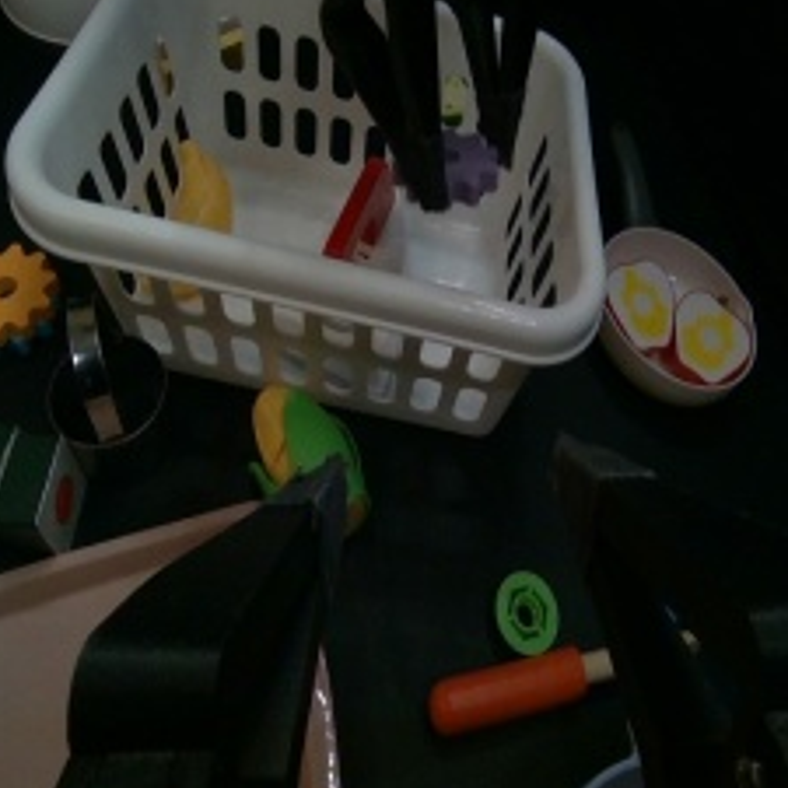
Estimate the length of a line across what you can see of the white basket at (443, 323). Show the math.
Physical span ≈ 30.2 cm
Edge pixels: (22, 120), (600, 248)
Apparent span = sqrt((600 - 22)^2 + (248 - 120)^2) = 592 px
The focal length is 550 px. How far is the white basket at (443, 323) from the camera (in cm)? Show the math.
Distance = focal length * physical span / apparent span = 550 * 30.2 / 592 = 28.1 cm
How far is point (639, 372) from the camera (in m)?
0.405
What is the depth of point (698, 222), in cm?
53.3
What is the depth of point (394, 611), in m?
0.311
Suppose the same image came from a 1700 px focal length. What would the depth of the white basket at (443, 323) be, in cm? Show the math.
Distance = focal length * physical span / apparent span = 1700 * 30.2 / 592 = 86.7 cm
